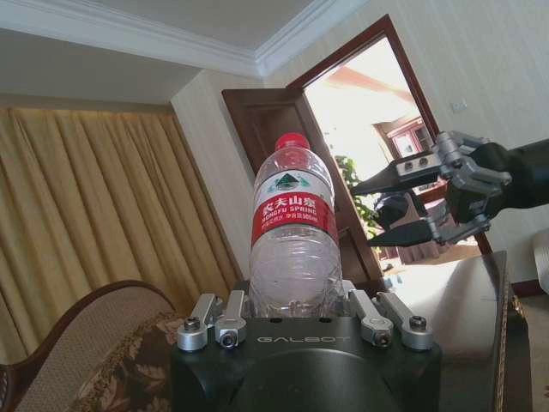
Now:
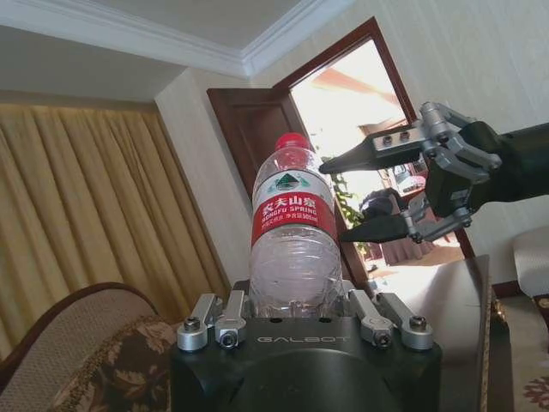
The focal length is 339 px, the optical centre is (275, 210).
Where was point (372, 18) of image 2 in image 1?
[386, 16]
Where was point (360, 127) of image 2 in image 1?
[374, 125]
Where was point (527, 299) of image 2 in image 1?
[547, 299]
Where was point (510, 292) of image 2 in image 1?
[531, 291]
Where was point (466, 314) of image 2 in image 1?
[482, 308]
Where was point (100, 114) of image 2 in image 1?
[118, 117]
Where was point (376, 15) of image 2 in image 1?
[390, 13]
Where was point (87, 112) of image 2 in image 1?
[105, 114]
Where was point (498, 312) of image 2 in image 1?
[516, 309]
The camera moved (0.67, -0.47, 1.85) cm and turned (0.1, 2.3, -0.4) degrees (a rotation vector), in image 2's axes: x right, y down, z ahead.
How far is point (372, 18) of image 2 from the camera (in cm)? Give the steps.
Same point in image 1: (386, 16)
Lens distortion: small
Corrected for the turn = (386, 16) rotated by (-0.1, -2.3, 0.4) degrees = (372, 20)
Disparity in y = 20 - 18 = 2 px, too small to triangulate
Depth ≈ 227.9 cm
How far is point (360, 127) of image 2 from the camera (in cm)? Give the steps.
Same point in image 1: (374, 125)
Lens distortion: small
Corrected for the turn = (374, 125) rotated by (-0.1, -2.3, 0.4) degrees = (360, 127)
Disparity in x = 360 - 360 = 0 px, too small to triangulate
Depth ≈ 256.7 cm
